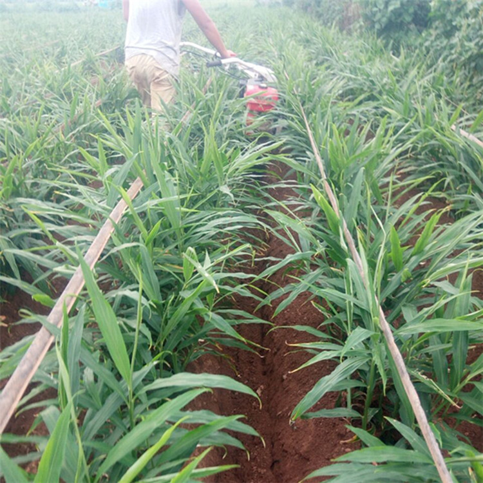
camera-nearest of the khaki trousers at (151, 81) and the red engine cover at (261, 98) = The red engine cover
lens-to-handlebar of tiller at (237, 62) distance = 15 ft
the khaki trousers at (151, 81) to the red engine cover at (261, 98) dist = 4 ft
